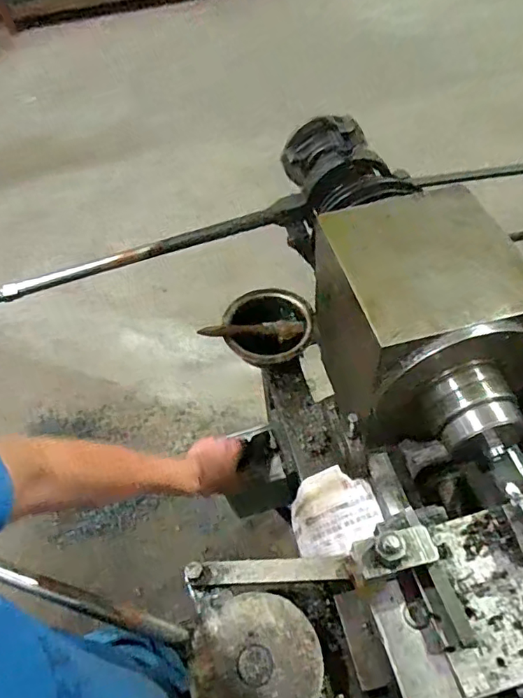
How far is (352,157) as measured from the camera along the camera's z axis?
592 mm

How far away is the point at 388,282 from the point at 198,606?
30.8cm

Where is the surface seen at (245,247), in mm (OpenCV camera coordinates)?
(-64, -391, 1991)

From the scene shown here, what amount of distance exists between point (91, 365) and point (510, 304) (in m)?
1.66

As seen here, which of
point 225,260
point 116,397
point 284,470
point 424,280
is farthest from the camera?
point 225,260

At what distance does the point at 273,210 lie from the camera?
2.083 ft

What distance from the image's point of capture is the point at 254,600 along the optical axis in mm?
415

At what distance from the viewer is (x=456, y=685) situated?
344 millimetres

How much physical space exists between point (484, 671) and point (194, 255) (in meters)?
1.83

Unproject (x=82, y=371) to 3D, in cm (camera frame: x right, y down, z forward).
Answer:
(-64.5, 8.0, 185.7)

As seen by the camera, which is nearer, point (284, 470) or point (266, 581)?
point (266, 581)

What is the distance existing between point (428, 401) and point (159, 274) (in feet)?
5.78

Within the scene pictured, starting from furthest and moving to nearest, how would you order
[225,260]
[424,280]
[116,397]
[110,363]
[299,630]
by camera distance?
[225,260]
[110,363]
[116,397]
[424,280]
[299,630]

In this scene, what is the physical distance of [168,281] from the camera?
2.10 meters

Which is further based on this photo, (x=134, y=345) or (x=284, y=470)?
(x=134, y=345)

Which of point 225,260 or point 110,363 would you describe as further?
point 225,260

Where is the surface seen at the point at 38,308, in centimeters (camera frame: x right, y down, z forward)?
(-87.7, -16.1, 202.5)

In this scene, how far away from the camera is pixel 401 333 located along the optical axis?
1.339ft

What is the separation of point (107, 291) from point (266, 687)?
75.72 inches

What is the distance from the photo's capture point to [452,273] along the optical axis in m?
0.44

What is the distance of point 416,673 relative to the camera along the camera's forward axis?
350 mm

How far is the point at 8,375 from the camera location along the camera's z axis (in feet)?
6.38

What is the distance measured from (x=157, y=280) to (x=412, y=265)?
5.748 feet
